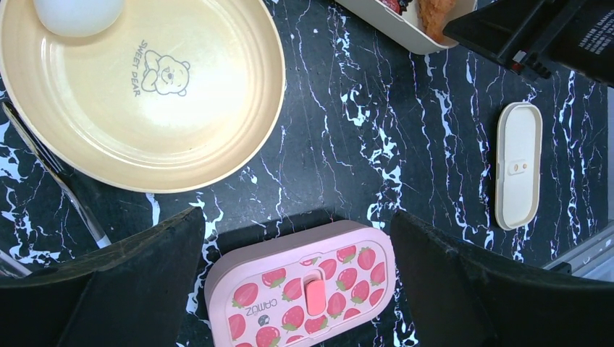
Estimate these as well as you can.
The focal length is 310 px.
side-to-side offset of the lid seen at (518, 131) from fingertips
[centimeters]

Measured sideways from the fingers, the position of the lid seen at (518, 131) is 31.9 cm right.

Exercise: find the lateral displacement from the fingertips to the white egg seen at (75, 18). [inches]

Seen from the wrist camera, the white egg seen at (75, 18) is offset from the fingertips by 6.2 in left.

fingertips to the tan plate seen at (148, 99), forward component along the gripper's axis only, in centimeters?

Only counting the approach direction, the tan plate seen at (148, 99) is forward of the fingertip plane by 13.0 cm.

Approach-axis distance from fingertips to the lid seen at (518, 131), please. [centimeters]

Along the gripper's pointing direction, the lid seen at (518, 131) lies ahead of the fingertips by 25.7 cm.

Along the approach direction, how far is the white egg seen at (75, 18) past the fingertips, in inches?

The forward distance from the fingertips along the tool axis to the white egg seen at (75, 18) is 5.7 in.

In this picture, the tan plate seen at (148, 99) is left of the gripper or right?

Relative to the gripper, the tan plate seen at (148, 99) is on the left.

